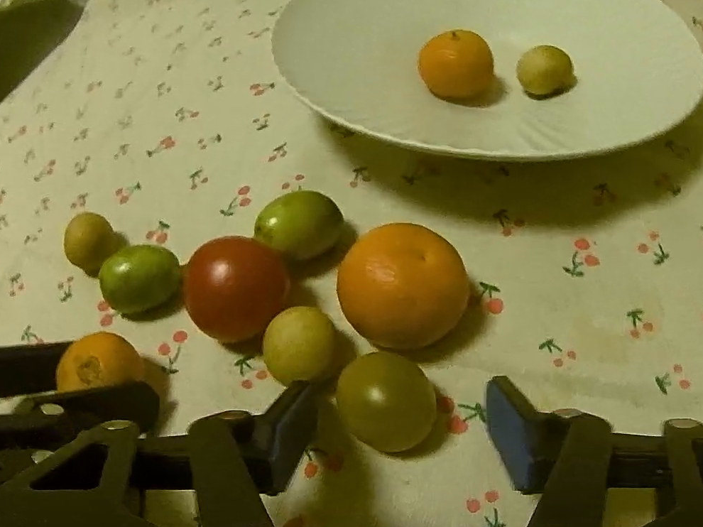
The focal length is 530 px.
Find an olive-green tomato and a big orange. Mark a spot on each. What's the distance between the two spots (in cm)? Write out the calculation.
Olive-green tomato: at (385, 400), depth ≈ 14.5 cm
Big orange: at (403, 285), depth ≈ 15.9 cm
Difference in the image plane ≈ 3.2 cm
Depth difference = 15.9 - 14.5 = 1.4 cm
Total distance = √(difference in the image plane² + depth difference²) = √(3.2² + 1.4²) = 3.5 cm
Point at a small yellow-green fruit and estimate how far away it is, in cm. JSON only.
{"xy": [545, 69], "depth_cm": 24.0}
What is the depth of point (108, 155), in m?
0.270
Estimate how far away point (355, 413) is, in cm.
14.6
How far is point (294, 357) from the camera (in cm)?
16.0
